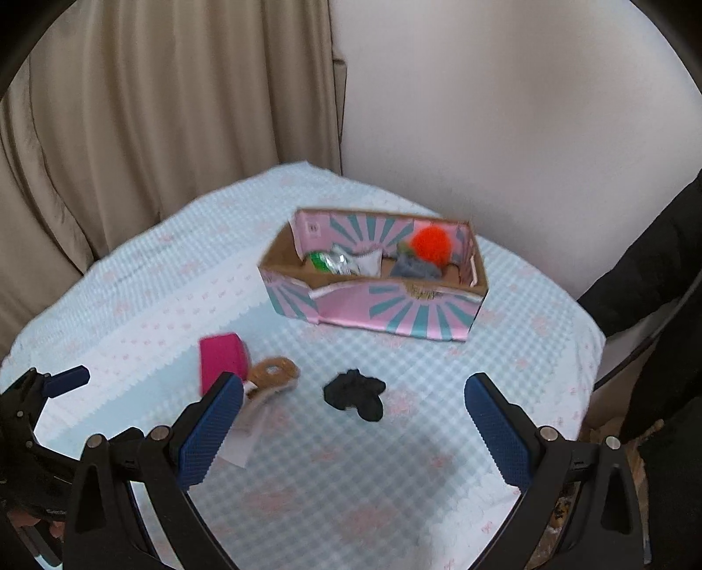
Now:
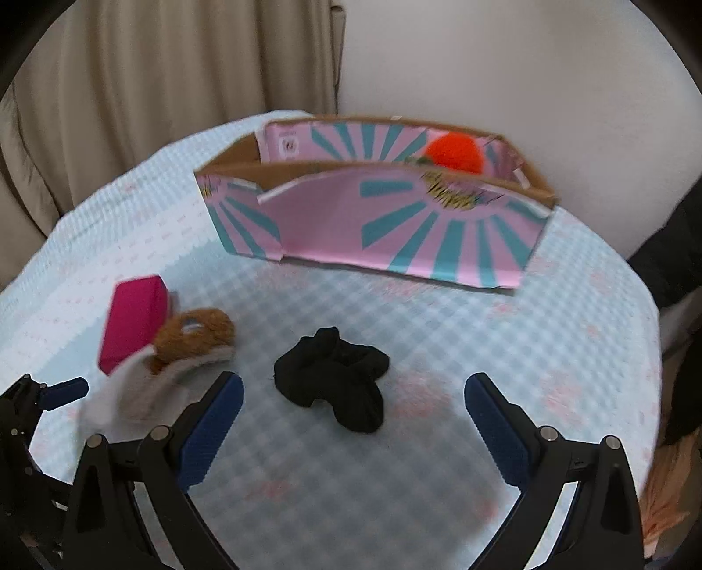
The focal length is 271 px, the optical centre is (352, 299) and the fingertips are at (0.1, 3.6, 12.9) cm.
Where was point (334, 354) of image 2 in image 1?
[357, 382]
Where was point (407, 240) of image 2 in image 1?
[395, 315]
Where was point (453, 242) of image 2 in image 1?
[423, 316]
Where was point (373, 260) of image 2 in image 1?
[376, 324]
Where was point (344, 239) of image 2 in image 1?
[358, 313]
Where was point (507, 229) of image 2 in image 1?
[456, 308]
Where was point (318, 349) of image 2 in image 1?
[349, 380]
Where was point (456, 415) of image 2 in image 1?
[421, 412]
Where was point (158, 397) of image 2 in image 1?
[254, 412]
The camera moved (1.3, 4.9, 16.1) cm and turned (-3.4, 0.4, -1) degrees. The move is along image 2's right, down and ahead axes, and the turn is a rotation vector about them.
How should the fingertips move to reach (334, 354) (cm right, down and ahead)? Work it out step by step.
Same point in image 1: (357, 382)
Lens distortion: small
Without the rotation = (357, 382) rotated by (3.4, -0.4, 1) degrees = (354, 365)
Shift in x = 354 − 334 = 20 px
Pixels from centre = 354 − 352 = 2 px
Depth = (focal length × move right − pixels from centre × move ahead) ÷ shift = (271 × 1.3 − 2 × 16.1) ÷ 20 = (352.3 − 32.2) ÷ 20 = 320.1 ÷ 20 = 16.0 cm
Right of the camera = (x − centre x) × depth ÷ focal length = (334 − 352) × 16.0 ÷ 271 = -1.1 cm
Down from the camera = (y − centre y) × depth ÷ focal length = (354 − 299) × 16.0 ÷ 271 = 3.2 cm
Offset = (right, down, depth) − fingertips = (-1.1, 3.2, 16.0) − (0.1, 3.6, 12.9) = (-1.2, -0.4, 3.1) cm
Would closing now pinch that exact spot? no
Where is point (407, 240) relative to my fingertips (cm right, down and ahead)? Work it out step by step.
Same point in image 1: (395, 315)
Lens distortion: small
Without the rotation = (395, 315) rotated by (3.4, -0.4, 1) degrees = (393, 300)
Shift in y = 300 − 240 = 60 px
Pixels from centre = 300 − 299 = 1 px
Depth = (focal length × move down − pixels from centre × move ahead) ÷ shift = (271 × 4.9 − 1 × 16.1) ÷ 60 = (1327.9 − 16.1) ÷ 60 = 1311.8 ÷ 60 = 21.9 cm
Right of the camera ≈ 4.5 cm
Down from the camera ≈ -4.9 cm
Offset = (right, down, depth) − fingertips = (4.5, -4.9, 21.9) − (0.1, 3.6, 12.9) = (4.4, -8.5, 9.0) cm
Would closing now pinch that exact spot? no
